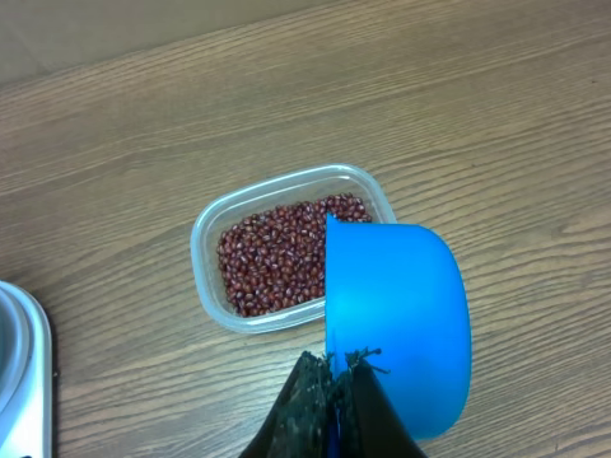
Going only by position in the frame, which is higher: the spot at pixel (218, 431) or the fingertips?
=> The fingertips.
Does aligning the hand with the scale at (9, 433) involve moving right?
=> No.
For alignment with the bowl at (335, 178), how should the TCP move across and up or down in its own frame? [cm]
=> Left: 0.9 cm; down: 3.8 cm.
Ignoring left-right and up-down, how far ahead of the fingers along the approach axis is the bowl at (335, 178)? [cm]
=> ~26.5 cm.
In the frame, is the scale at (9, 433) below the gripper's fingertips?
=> Yes.
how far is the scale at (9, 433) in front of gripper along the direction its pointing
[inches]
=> ~5.8 in.
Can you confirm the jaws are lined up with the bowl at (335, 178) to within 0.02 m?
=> No.
